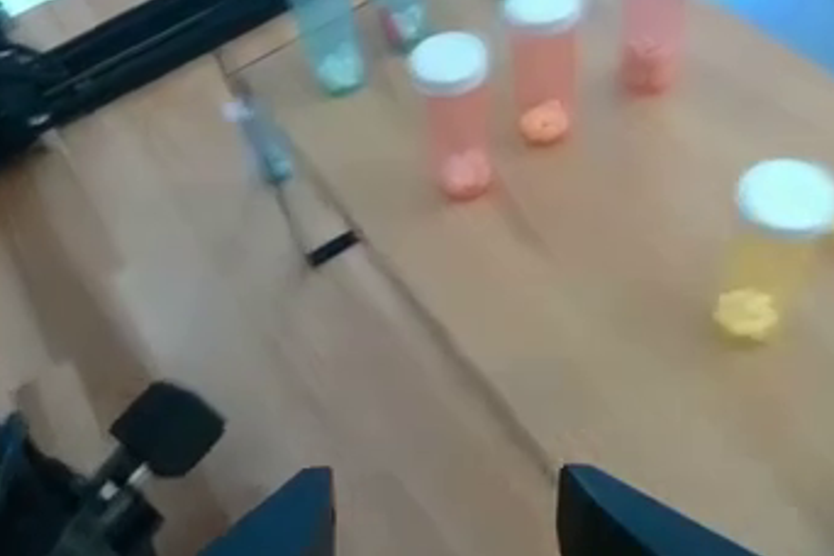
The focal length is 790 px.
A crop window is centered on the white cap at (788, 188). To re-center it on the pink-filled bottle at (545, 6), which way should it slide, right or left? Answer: left
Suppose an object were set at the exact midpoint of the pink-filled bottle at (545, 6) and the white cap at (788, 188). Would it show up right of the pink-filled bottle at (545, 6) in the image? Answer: yes
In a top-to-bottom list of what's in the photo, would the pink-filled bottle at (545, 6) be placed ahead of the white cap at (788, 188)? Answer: yes
